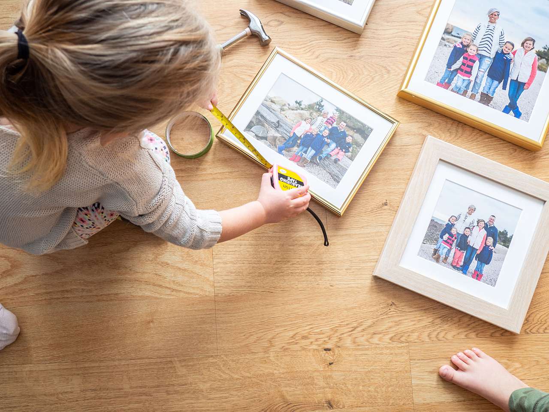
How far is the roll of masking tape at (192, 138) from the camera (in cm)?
100.4
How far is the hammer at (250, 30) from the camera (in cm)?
100.8
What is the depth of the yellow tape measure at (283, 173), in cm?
95.2
